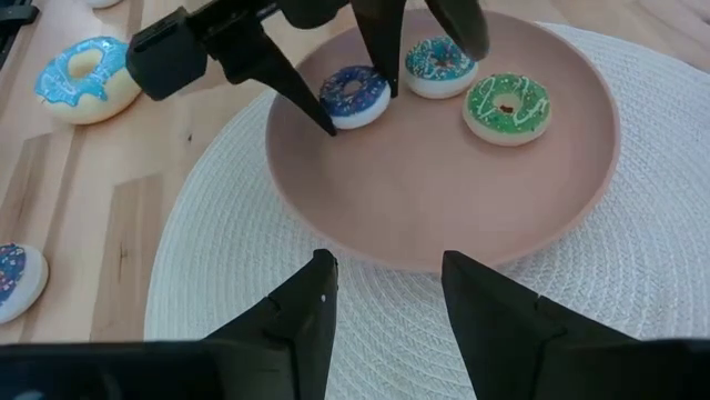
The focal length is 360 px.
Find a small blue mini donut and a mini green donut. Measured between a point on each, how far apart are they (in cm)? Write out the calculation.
Small blue mini donut: at (356, 106), depth ≈ 21.7 cm
Mini green donut: at (506, 105), depth ≈ 21.1 cm
Offset across the image ≈ 8.8 cm
Depth offset = 21.7 - 21.1 = 0.6 cm
Total distance = sqrt(offset across the image^2 + depth offset^2) = sqrt(8.8^2 + 0.6^2) = 8.8 cm
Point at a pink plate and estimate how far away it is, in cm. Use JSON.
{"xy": [405, 189], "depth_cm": 20.8}
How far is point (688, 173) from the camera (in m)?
0.193
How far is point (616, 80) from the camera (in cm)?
23.0
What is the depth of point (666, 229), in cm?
18.1
